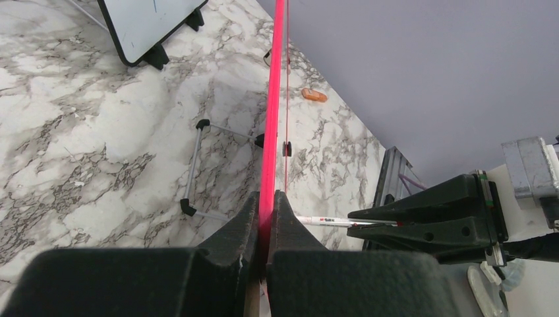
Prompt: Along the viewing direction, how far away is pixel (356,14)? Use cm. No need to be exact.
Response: 71 cm

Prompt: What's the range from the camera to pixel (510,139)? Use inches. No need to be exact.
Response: 29 in

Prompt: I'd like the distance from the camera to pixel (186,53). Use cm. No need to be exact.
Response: 50 cm

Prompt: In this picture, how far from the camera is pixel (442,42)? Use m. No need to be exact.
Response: 0.68 m

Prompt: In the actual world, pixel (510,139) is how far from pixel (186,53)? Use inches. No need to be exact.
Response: 32 in

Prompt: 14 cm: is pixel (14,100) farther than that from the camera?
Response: yes

